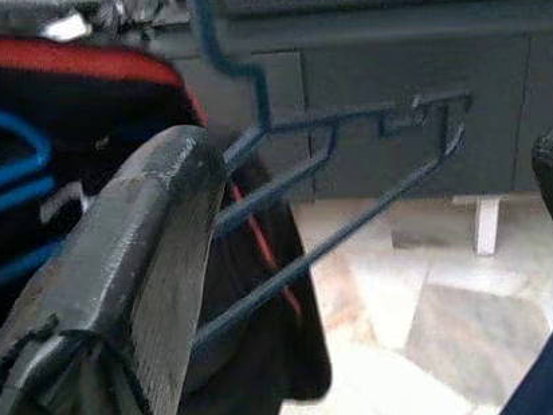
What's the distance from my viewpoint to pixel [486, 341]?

Approximately 993 millimetres.

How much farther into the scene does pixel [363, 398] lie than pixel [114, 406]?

Approximately 893 millimetres.

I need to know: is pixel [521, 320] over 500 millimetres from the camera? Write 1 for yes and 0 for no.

1

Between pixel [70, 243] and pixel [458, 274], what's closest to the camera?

Pixel [70, 243].

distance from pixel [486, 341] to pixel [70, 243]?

Approximately 1042 millimetres.

